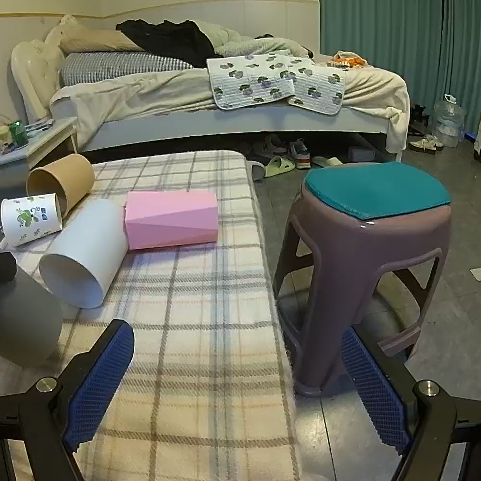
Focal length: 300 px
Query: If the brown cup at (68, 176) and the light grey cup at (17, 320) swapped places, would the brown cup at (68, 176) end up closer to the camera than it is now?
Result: yes
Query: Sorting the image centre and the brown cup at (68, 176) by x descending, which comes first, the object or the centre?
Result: the centre
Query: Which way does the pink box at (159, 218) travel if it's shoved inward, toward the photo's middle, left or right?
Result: right
